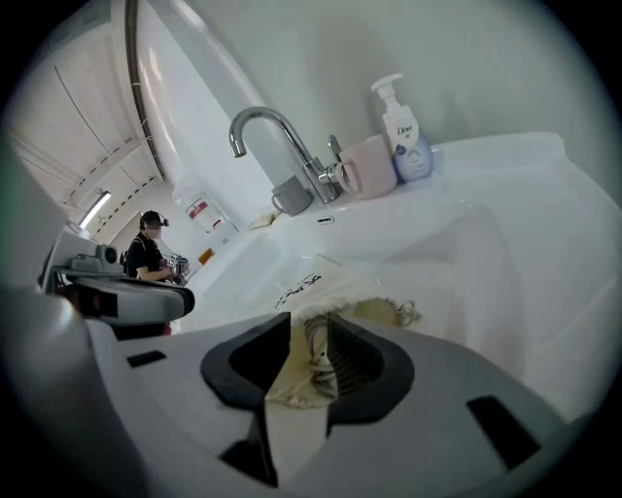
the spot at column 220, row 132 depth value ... 48.0 centimetres
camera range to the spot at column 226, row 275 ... 45.9 centimetres
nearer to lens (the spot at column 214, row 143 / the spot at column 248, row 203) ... The spot at column 214, row 143
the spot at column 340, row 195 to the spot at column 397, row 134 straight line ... 18.9 centimetres
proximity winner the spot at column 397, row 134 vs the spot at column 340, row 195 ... The spot at column 397, row 134
